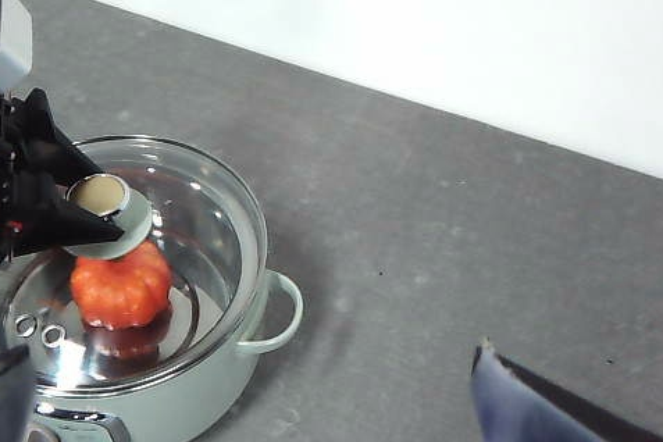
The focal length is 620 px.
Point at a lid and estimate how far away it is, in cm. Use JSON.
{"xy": [209, 230], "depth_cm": 54.8}
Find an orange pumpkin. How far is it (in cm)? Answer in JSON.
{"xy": [120, 292], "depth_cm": 49.7}
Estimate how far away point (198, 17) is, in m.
0.893
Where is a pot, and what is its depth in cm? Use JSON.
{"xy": [125, 395], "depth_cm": 41.0}
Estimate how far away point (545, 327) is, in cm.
62.1
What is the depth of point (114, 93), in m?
0.811
